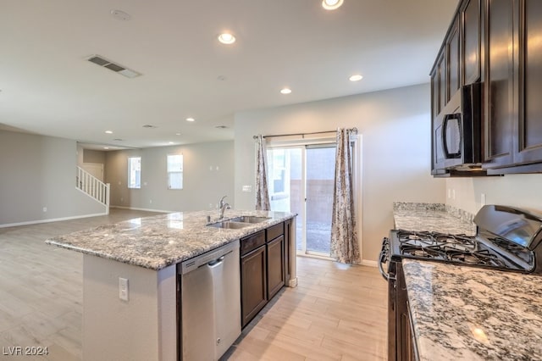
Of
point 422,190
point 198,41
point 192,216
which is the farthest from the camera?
point 422,190

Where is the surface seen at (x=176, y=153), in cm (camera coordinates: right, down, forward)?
(-371, -105, 931)

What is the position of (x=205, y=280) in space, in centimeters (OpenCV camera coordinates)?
(-44, 67, 158)

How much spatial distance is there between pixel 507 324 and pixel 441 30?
2.50 meters

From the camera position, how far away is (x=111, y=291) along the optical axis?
1.45 m

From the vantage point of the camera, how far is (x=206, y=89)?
3574 mm

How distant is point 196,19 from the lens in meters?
2.02

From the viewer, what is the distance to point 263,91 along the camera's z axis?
3637mm

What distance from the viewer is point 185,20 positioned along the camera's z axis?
2.03m

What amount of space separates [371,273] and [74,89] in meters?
5.15

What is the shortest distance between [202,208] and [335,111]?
632cm

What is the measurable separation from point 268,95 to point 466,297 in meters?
3.54

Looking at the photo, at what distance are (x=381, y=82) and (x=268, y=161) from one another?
224 centimetres

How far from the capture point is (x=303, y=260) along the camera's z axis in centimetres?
400

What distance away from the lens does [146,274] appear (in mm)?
1317

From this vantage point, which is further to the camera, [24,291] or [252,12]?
[24,291]

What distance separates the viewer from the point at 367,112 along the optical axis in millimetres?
3775

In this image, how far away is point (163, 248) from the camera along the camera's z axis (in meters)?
1.51

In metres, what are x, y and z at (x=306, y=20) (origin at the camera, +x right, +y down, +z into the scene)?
(0.31, -1.37, 2.04)

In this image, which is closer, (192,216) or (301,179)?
(192,216)

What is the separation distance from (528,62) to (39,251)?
6447 millimetres

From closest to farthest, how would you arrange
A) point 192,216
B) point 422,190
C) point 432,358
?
1. point 432,358
2. point 192,216
3. point 422,190
